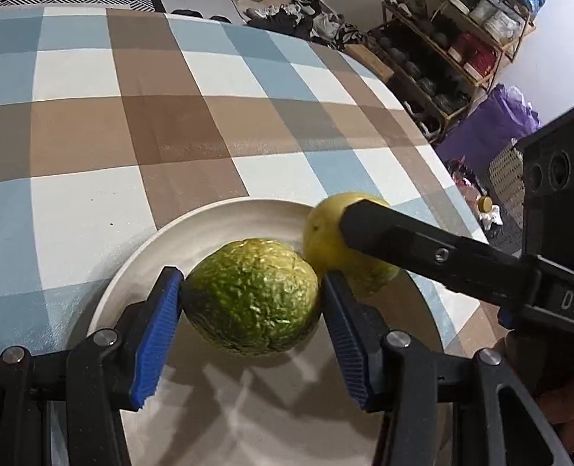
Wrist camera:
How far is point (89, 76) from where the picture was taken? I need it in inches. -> ~7.2 in
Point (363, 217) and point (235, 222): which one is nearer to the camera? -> Point (363, 217)
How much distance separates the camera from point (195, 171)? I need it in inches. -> ~7.6 in
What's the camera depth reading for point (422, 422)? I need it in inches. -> ~2.1 in
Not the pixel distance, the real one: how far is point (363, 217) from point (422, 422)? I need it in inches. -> ~3.5 in
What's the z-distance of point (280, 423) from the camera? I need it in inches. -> ~5.6 in
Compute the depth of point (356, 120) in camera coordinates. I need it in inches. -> ~13.0 in
